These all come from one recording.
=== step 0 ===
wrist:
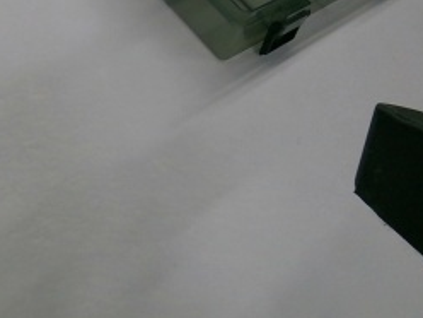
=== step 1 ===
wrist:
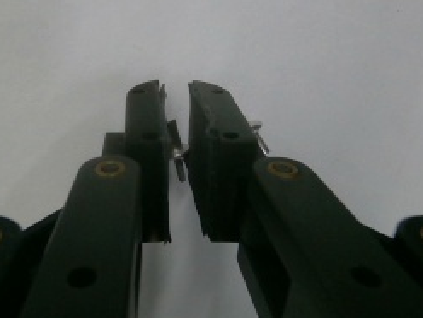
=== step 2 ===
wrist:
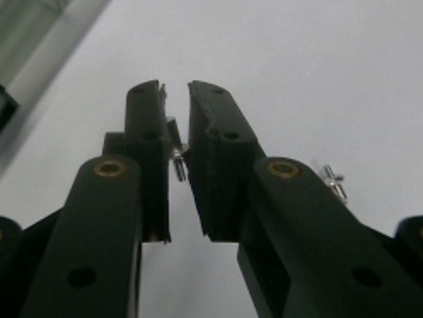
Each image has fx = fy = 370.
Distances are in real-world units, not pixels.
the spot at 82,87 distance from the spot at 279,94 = 8.9 centimeters
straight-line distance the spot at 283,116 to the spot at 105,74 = 8.3 centimeters
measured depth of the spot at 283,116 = 17.5 centimeters
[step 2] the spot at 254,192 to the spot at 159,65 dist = 10.0 centimeters
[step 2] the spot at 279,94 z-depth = 17.6 centimeters
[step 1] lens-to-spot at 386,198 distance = 13.5 centimeters
